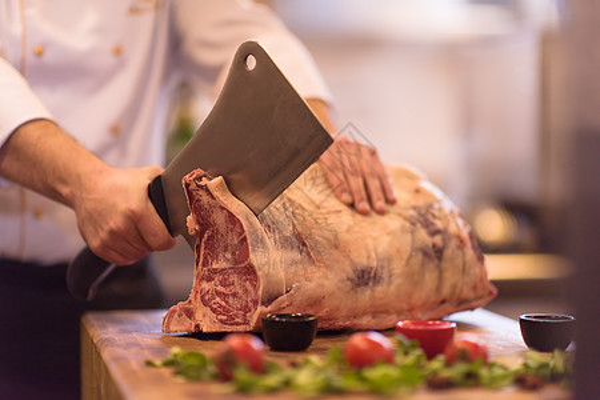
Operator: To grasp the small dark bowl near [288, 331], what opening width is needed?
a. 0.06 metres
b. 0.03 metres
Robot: a
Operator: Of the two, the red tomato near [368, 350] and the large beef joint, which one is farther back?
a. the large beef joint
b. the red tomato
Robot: a
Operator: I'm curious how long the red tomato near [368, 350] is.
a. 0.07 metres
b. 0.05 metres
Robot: b
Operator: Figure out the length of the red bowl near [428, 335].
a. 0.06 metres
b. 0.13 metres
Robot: a
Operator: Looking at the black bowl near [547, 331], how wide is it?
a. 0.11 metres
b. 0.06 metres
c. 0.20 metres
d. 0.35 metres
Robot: b
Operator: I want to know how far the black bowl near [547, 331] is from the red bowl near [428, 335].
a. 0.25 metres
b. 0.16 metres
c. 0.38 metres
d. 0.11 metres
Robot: b
